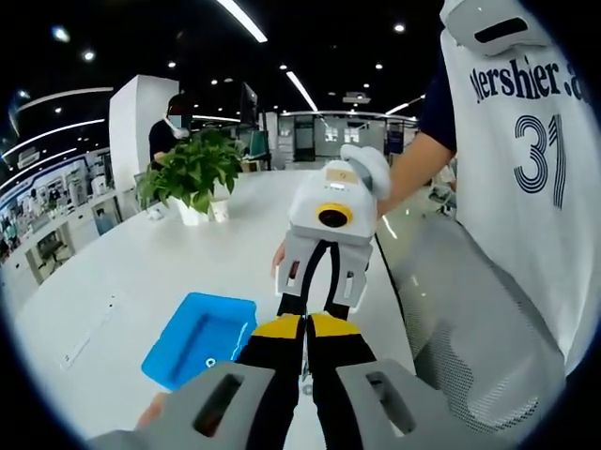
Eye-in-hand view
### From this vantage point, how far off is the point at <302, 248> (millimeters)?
190 millimeters.

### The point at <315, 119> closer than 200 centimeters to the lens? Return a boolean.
False

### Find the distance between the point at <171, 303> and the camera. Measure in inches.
12.2 inches.

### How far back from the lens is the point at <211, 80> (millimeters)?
2962 millimeters.

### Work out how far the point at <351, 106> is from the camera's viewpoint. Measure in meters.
5.025 meters.

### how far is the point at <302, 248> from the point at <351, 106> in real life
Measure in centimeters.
621.0 centimeters.

